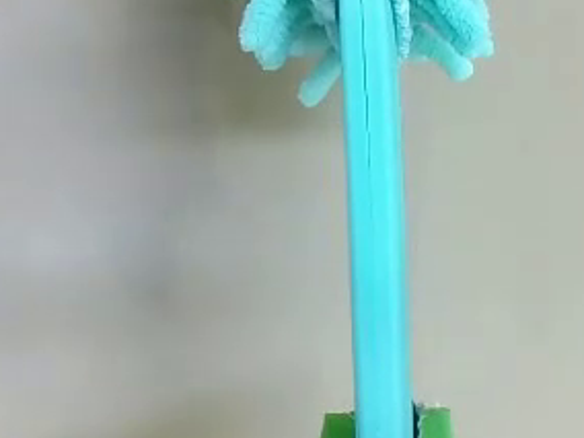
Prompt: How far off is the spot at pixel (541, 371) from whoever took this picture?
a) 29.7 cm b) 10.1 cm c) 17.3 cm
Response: a) 29.7 cm

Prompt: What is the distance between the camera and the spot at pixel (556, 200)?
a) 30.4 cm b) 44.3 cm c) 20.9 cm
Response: a) 30.4 cm

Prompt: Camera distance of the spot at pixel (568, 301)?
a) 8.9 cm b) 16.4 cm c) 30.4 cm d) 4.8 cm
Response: c) 30.4 cm

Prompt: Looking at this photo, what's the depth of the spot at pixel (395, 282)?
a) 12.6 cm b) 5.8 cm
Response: a) 12.6 cm

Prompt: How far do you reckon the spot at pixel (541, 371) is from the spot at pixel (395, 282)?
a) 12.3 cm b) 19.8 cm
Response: b) 19.8 cm

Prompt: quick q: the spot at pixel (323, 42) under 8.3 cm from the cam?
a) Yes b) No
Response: b) No

